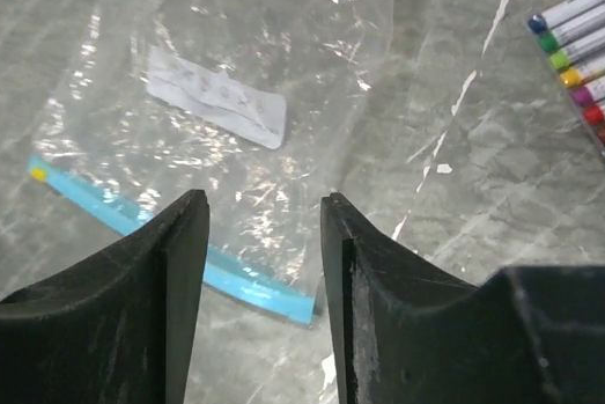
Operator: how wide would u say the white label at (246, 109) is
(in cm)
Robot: 4 centimetres.
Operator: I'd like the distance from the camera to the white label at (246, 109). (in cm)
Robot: 37 centimetres.
